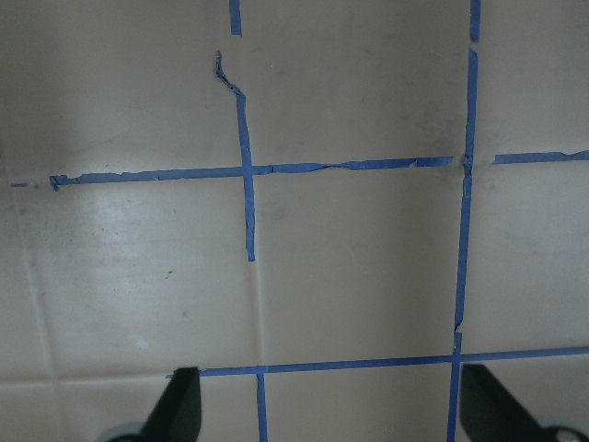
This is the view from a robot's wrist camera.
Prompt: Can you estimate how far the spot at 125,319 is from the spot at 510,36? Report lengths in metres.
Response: 0.515 m

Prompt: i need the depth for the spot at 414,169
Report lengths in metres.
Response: 0.460 m

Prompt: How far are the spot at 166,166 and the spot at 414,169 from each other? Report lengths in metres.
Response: 0.265 m

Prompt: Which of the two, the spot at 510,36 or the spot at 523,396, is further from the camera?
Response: the spot at 523,396

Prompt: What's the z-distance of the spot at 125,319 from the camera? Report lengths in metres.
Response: 0.488 m

